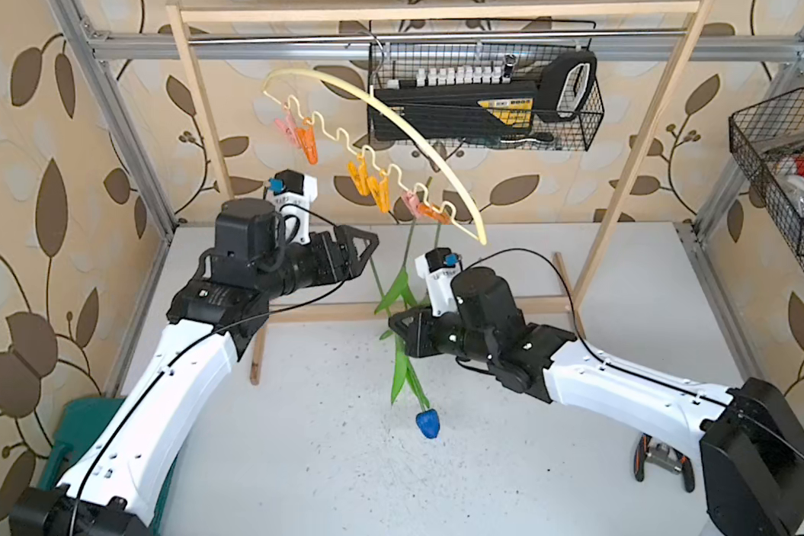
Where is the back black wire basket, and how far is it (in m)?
(480, 85), 0.853 m
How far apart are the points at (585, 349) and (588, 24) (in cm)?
55.2
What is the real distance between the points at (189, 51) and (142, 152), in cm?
53.6
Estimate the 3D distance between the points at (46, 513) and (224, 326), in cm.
19.8
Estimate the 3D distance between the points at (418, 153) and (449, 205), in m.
0.41
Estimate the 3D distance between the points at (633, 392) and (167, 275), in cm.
95.7
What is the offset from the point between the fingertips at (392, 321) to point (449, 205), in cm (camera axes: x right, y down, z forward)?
7.8, -16.2, -8.9
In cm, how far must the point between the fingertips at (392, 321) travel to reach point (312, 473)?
27.9
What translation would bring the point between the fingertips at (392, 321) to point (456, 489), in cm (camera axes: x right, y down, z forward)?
10.1, 26.5, 3.3
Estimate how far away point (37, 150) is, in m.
0.84
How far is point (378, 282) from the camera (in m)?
0.86
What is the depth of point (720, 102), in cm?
102.9
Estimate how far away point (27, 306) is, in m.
0.82
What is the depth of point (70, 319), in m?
0.93
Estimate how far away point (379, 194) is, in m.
0.83
